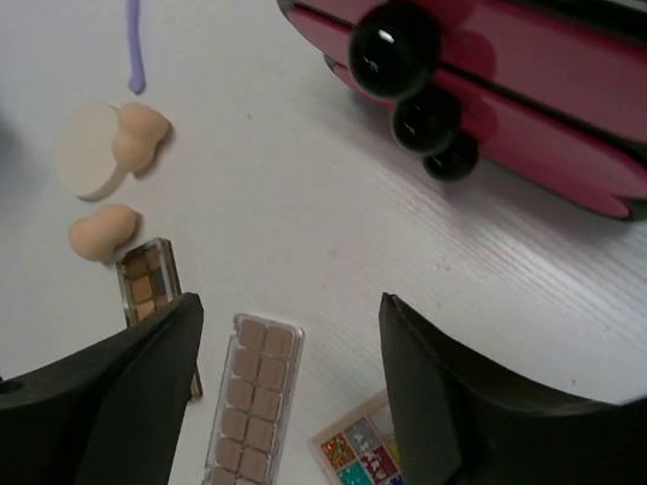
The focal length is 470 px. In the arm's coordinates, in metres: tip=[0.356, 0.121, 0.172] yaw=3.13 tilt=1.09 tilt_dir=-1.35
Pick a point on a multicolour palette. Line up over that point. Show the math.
Multicolour palette: pixel (356, 452)
Where the gripper would land: (404, 314)
Error right in the image ≈ -0.031 m
Error up in the image ≈ -0.084 m
Image right, in the arm's axes = (cos(yaw), sin(yaw)) = (cos(3.13), sin(3.13)) = (-1.000, 0.012)
Image up, in the arm's axes = (-sin(yaw), cos(yaw)) = (-0.012, -1.000)
Move = error right × image right + error up × image up = -0.031 × (-1.000, 0.012) + (-0.084) × (-0.012, -1.000) = (0.032, 0.084) m
New position = tip + move = (0.356, 0.121) + (0.032, 0.084) = (0.388, 0.205) m
Distance to move = √(0.032² + 0.084²) = 0.090 m
Lined up before the move (within 0.02 m)? 0.090 ≥ 0.02, so no
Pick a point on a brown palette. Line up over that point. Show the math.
Brown palette: pixel (149, 282)
Where the gripper would land: (404, 314)
Error right in the image ≈ -0.205 m
Error up in the image ≈ 0.026 m
Image right, in the arm's axes = (cos(yaw), sin(yaw)) = (cos(3.13), sin(3.13)) = (-1.000, 0.012)
Image up, in the arm's axes = (-sin(yaw), cos(yaw)) = (-0.012, -1.000)
Move = error right × image right + error up × image up = -0.205 × (-1.000, 0.012) + 0.026 × (-0.012, -1.000) = (0.205, -0.028) m
New position = tip + move = (0.356, 0.121) + (0.205, -0.028) = (0.561, 0.093) m
Distance to move = √(0.205² + (-0.028)²) = 0.207 m
Lined up before the move (within 0.02 m)? 0.207 ≥ 0.02, so no
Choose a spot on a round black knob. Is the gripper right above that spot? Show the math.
Round black knob: pixel (397, 38)
Where the gripper would land: (404, 314)
Error right in the image ≈ 0.037 m
Error up in the image ≈ 0.080 m
Image right, in the arm's axes = (cos(yaw), sin(yaw)) = (cos(3.13), sin(3.13)) = (-1.000, 0.012)
Image up, in the arm's axes = (-sin(yaw), cos(yaw)) = (-0.012, -1.000)
Move = error right × image right + error up × image up = 0.037 × (-1.000, 0.012) + 0.080 × (-0.012, -1.000) = (-0.038, -0.080) m
New position = tip + move = (0.356, 0.121) + (-0.038, -0.080) = (0.318, 0.041) m
Distance to move = √((-0.038)² + (-0.080)²) = 0.089 m
Lined up (within 0.02 m)? 0.089 ≥ 0.02, so no
